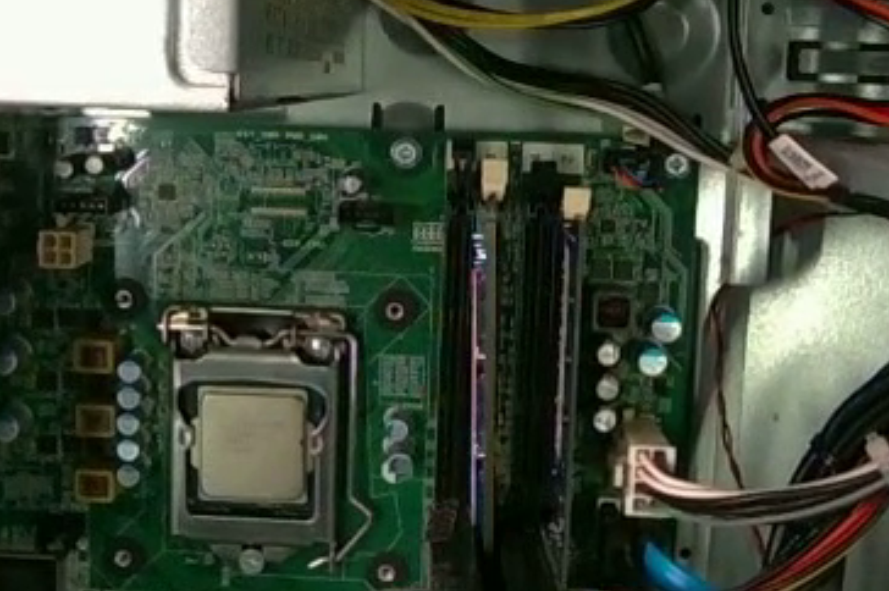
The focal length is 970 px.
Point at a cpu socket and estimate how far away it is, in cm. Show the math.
Location: (257, 372)
Endpoints: (246, 547), (260, 310)
Span in pixels = √((260 - 246)² + (547 - 310)²) = 237 px
Physical span ≈ 6.6 cm
Depth = focal length × physical span / span in pixels = 970 × 6.6 / 237 = 27.0 cm
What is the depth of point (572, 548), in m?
0.262
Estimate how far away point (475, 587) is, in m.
0.114
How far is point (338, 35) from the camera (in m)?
0.218
